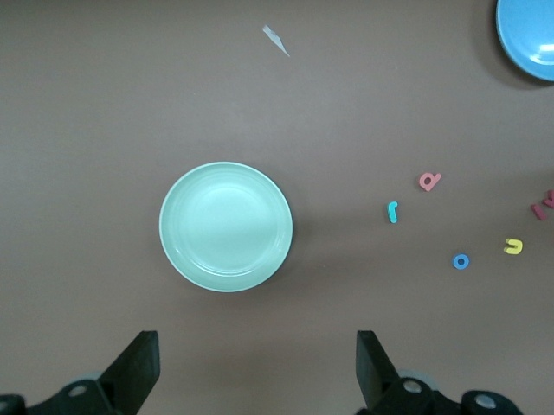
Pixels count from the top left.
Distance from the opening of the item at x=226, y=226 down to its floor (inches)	0.8
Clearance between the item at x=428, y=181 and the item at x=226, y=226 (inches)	8.1
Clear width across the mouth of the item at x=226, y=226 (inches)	7.3
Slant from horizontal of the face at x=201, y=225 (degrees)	2
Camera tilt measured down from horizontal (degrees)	83
